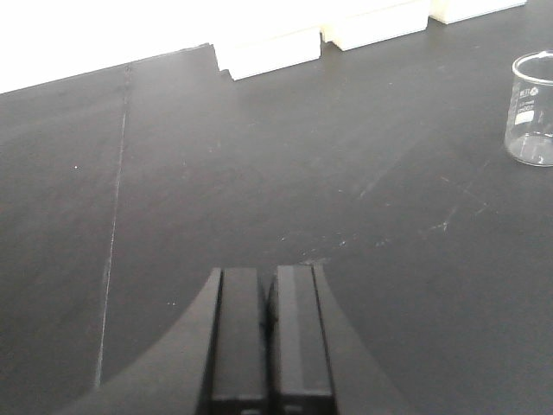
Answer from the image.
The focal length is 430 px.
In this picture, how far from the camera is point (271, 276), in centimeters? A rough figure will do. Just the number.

30

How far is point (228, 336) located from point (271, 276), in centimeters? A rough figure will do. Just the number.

22

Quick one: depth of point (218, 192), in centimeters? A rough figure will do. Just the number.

39

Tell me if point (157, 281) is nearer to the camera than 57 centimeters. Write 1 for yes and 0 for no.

1

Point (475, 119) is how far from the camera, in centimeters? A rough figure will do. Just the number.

41

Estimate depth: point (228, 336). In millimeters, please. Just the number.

88

